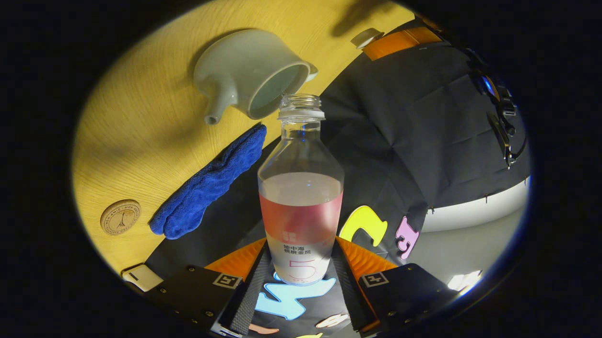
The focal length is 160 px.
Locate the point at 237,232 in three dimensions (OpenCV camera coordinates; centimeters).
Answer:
(-20.7, 23.2, 42.4)

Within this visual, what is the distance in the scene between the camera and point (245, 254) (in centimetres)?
9.5

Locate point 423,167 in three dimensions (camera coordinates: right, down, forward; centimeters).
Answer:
(75.2, -1.8, 71.9)

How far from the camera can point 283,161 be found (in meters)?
0.085

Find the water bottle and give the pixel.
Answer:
(301,197)

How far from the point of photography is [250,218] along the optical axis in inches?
18.19

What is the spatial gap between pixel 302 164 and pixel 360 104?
71.0 centimetres

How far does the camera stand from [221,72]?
6.8 cm

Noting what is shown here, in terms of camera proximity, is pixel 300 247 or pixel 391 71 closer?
pixel 300 247

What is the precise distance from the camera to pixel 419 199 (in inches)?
30.10

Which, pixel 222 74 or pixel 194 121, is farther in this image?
pixel 194 121

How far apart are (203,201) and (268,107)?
28.6 centimetres

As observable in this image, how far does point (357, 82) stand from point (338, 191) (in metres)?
0.770

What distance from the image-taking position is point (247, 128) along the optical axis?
289 mm

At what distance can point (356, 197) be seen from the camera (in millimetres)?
669

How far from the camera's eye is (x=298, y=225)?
81 millimetres

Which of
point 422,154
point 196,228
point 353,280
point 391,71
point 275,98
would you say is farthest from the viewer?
point 422,154

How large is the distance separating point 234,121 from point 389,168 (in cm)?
74.5
